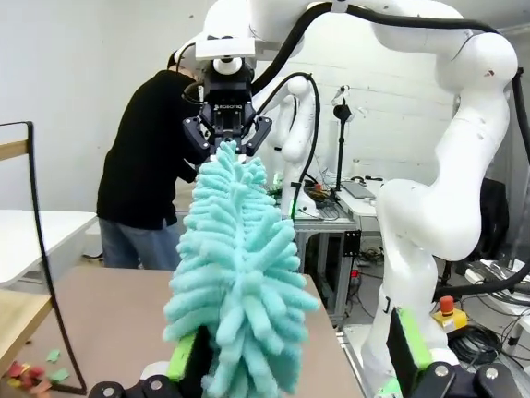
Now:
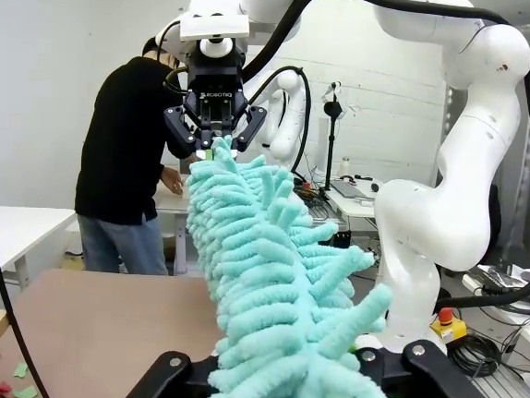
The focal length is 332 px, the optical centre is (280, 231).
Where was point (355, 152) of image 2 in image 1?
[365, 154]
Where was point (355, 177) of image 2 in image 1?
[365, 178]
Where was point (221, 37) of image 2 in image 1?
[231, 57]
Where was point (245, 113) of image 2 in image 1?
[253, 122]
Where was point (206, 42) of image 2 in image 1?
[218, 61]
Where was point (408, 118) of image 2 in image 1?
[417, 119]
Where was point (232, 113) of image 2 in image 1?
[241, 122]
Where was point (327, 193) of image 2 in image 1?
[338, 194]
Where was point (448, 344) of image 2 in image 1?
[449, 334]
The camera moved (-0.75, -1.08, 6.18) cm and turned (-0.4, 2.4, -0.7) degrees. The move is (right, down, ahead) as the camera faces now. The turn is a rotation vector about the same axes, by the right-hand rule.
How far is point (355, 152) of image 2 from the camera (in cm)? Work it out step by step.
In image 1: (365, 154)
Lens distortion: small
With the camera's turn undone = (365, 154) rotated by (0.4, -2.4, 0.7) degrees = (351, 153)
Disparity in x = 351 - 355 = -4 px, too small to triangulate
Depth ≈ 324.3 cm
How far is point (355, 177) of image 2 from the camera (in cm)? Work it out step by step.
In image 1: (365, 178)
Lens distortion: small
With the camera's turn undone = (365, 178) rotated by (0.4, -2.4, 0.7) degrees = (351, 177)
Disparity in x = 351 - 355 = -4 px, too small to triangulate
Depth ≈ 254.6 cm
